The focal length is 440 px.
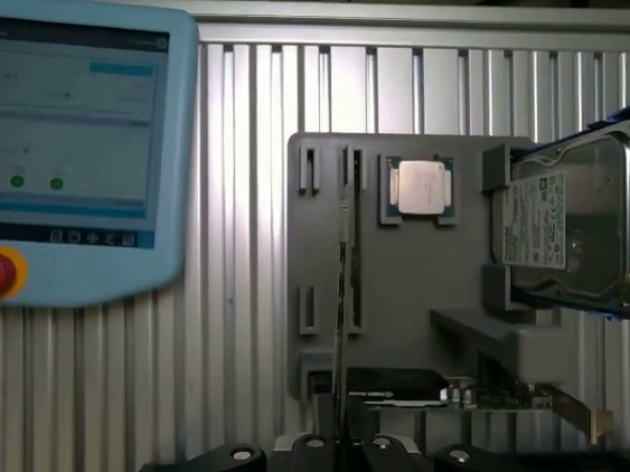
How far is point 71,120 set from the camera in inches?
12.63

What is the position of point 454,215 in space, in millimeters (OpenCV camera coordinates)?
(112, -17, 357)

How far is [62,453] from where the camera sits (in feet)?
1.119

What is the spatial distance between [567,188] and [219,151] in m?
0.252

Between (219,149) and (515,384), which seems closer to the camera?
(515,384)

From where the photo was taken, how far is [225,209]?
1.185 ft

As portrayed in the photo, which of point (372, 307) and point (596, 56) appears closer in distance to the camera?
point (372, 307)

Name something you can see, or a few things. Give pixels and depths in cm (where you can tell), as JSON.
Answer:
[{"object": "holder", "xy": [394, 327], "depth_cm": 36.1}, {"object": "hard drive", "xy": [573, 220], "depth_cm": 26.4}, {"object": "ram", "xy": [341, 303]}, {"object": "processor chip", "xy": [420, 187], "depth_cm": 35.1}, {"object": "blue-framed touch pendant", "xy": [47, 148], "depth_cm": 31.8}]

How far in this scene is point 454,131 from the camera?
376 millimetres

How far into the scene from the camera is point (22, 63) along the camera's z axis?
32.0 centimetres

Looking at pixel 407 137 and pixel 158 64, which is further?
pixel 407 137

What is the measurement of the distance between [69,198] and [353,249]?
0.710ft

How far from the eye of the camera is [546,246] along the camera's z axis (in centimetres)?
28.9

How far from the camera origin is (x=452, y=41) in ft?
1.245

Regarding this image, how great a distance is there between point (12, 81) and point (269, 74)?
193mm

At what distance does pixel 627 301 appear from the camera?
0.229 m

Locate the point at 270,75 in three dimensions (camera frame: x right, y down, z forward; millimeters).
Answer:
(-37, -134, 367)

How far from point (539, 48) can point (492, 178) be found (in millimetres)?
133
